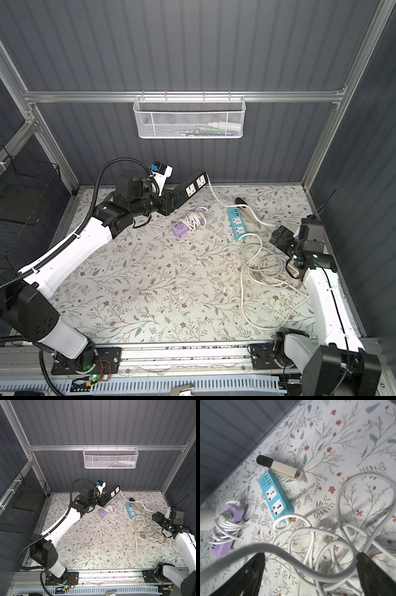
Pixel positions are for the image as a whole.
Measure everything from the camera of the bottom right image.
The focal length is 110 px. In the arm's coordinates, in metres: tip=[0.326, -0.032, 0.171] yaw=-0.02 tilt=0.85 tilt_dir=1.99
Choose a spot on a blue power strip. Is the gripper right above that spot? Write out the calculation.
Blue power strip: pixel (276, 496)
Going straight down, the gripper lands at: (345, 542)
Gap right in the picture ≈ -0.175 m
Gap up in the picture ≈ 0.108 m
Picture right, in the arm's axes = (cos(yaw), sin(yaw)) = (cos(-0.02), sin(-0.02)) = (1.000, -0.020)
Picture up, in the arm's axes = (-sin(yaw), cos(yaw)) = (0.020, 1.000)
Move = gap right · picture right + gap up · picture up = -0.175 · (1.000, -0.020) + 0.108 · (0.020, 1.000) = (-0.173, 0.112) m
Goal = tip + move = (0.326, -0.032) + (-0.173, 0.112) = (0.153, 0.080) m
Length of the move = √((-0.173)² + 0.112²) = 0.206 m
Lined up (within 0.02 m)? 0.206 ≥ 0.02, so no
